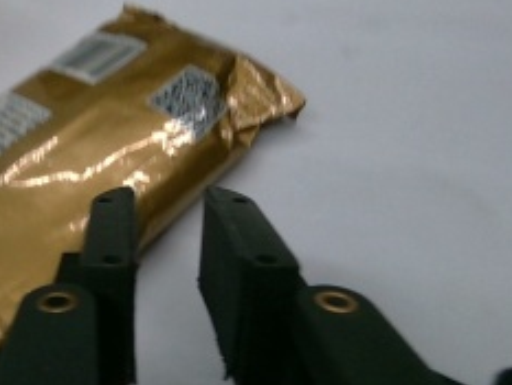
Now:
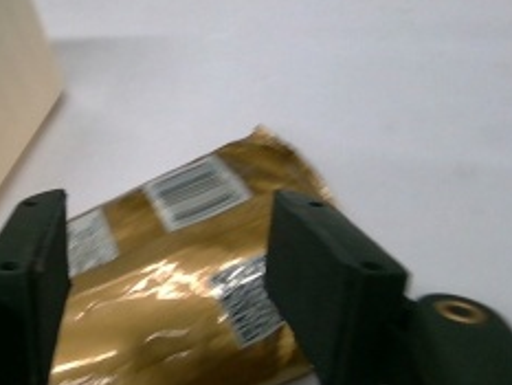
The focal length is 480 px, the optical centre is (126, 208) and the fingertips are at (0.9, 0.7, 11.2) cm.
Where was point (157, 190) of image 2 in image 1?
[63, 63]
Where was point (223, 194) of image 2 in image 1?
[121, 49]
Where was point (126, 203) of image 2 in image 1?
[39, 80]
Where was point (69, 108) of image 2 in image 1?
out of view
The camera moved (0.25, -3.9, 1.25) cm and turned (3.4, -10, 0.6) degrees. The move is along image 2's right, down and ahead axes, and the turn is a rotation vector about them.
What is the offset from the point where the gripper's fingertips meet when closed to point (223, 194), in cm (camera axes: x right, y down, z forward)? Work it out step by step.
In image 1: (121, 49)
Lens distortion: small
With the camera's turn undone = (121, 49) rotated by (-3.4, 10, -0.6) degrees = (203, 78)
Disparity in y = 78 − 194 = -116 px
Pixels from centre = 78 − 208 = -130 px
Depth = (focal length × move down − pixels from centre × move ahead) ÷ disparity = (480 × (-3.9) − (-130) × 1.25) ÷ (-116) = (-1872 − (-162.5)) ÷ (-116) = -1709.5 ÷ (-116) = 14.7 cm
Right of the camera = (x − centre x) × depth ÷ focal length = (223 − 126) × 14.7 ÷ 480 = 3.0 cm
Down from the camera = (y − centre y) × depth ÷ focal length = (194 − 208) × 14.7 ÷ 480 = -0.4 cm
Offset = (right, down, depth) − fingertips = (3.0, -0.4, 14.7) − (0.9, 0.7, 11.2) = (2.1, -1.1, 3.5) cm
Would closing now pinch that exact spot? no
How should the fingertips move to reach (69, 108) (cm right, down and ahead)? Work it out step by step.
In image 1: out of view, so can't triangulate
Depth by eye ≈ 25.6 cm
Right of the camera = (x − centre x) × depth ÷ focal length = (69 − 126) × 25.6 ÷ 480 = -3.0 cm
Down from the camera = (y − centre y) × depth ÷ focal length = (108 − 208) × 25.6 ÷ 480 = -5.3 cm
Offset = (right, down, depth) − fingertips = (-3.0, -5.3, 25.6) − (0.9, 0.7, 11.2) = (-3.9, -6.0, 14.4) cm
Would closing now pinch that exact spot? no
